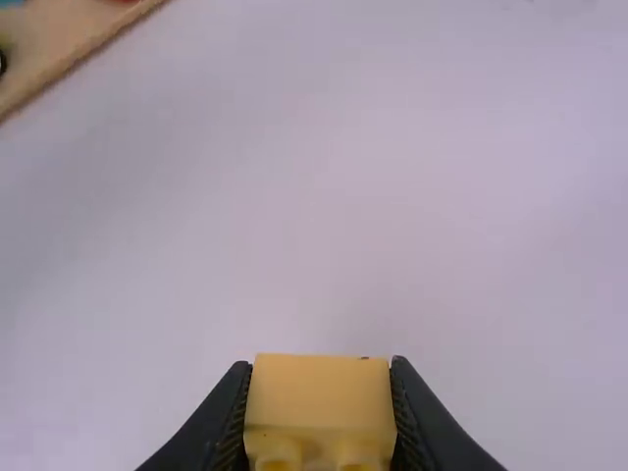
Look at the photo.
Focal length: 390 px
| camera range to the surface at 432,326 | 229 mm. |
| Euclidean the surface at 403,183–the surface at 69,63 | 277 mm. |
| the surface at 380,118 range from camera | 263 mm. |
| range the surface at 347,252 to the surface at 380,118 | 96 mm. |
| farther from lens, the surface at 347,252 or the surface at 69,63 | The surface at 69,63. |
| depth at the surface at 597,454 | 205 mm. |
